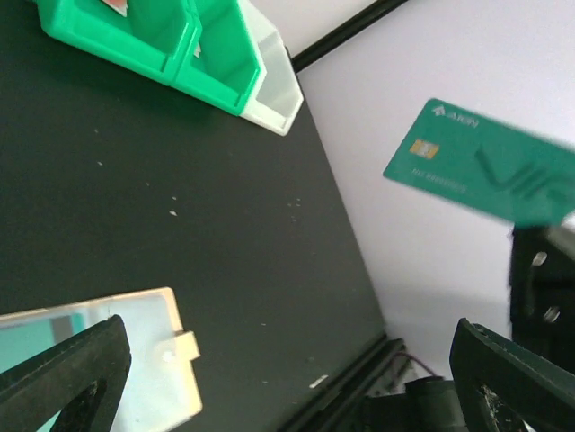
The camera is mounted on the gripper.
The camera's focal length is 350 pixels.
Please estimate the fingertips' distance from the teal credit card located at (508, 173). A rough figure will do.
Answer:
13cm
